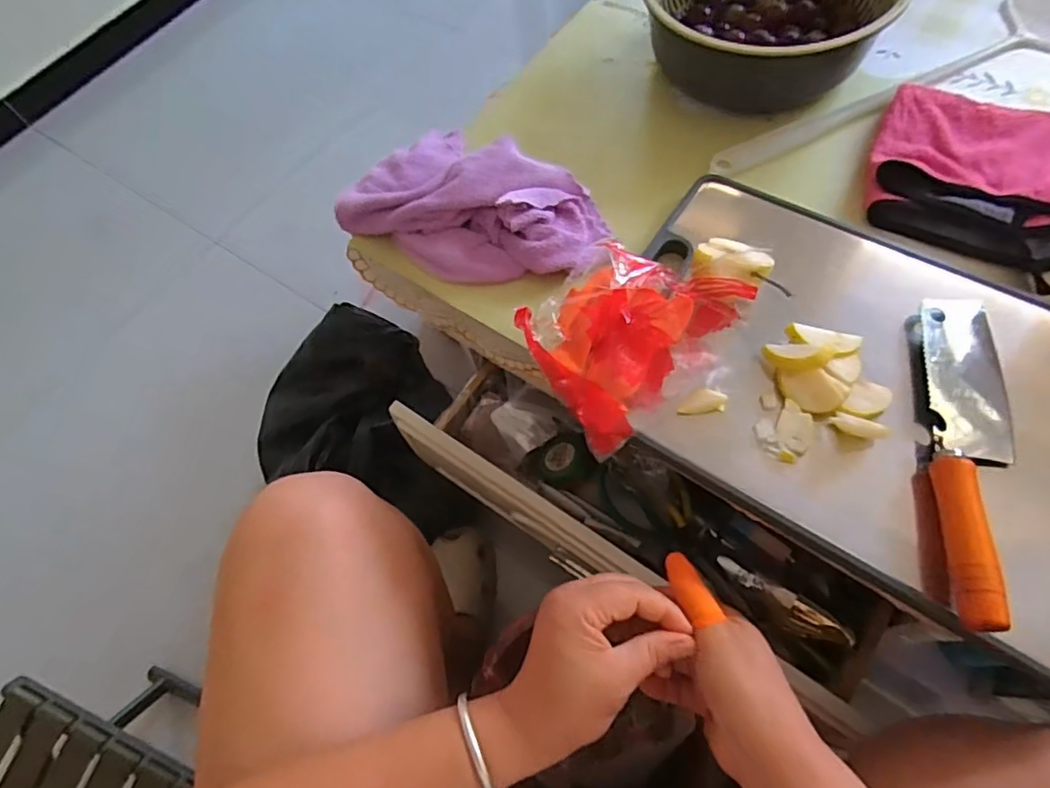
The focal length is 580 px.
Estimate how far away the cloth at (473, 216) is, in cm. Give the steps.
Opposite edges: (377, 164), (586, 263)
Real span ~ 19.7 cm
Span in the image = sqrt((586 - 377)**2 + (263 - 164)**2) = 231 px
Distance = focal length * real span / span in the image = 580 * 19.7 / 231 = 49.5 cm
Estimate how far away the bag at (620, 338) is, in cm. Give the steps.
Opposite edges: (574, 417), (757, 284)
Real span ~ 15.9 cm
Span in the image = sqrt((757 - 574)**2 + (417 - 284)**2) = 226 px
Distance = focal length * real span / span in the image = 580 * 15.9 / 226 = 40.8 cm
